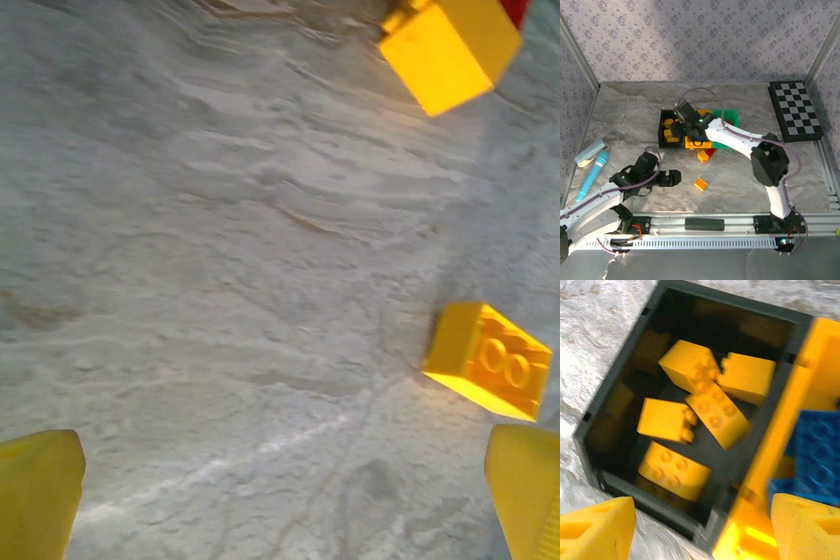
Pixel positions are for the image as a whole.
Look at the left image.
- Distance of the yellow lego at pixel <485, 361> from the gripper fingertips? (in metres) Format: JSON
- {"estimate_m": 0.115}
